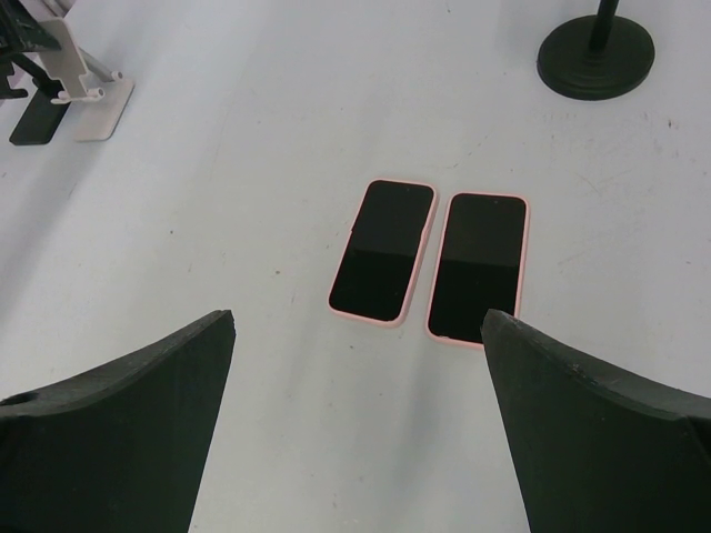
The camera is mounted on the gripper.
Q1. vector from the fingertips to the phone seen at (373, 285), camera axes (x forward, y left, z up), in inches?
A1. (10.0, -0.5, 0.1)

